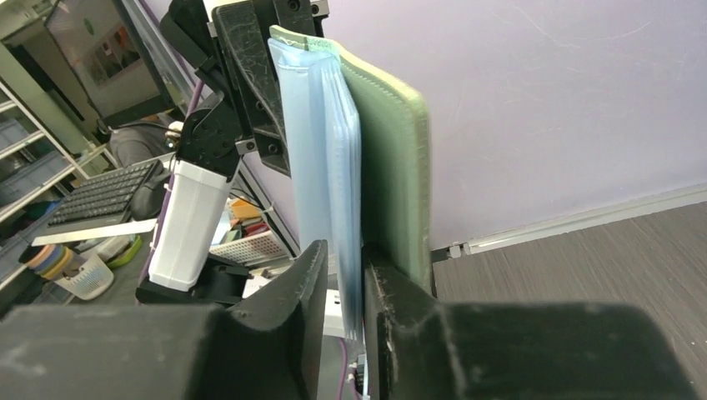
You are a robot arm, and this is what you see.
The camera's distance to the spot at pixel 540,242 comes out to 26.7 inches.
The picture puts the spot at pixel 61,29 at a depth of 24.0 inches.
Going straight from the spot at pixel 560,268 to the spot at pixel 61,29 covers 37.4 inches.
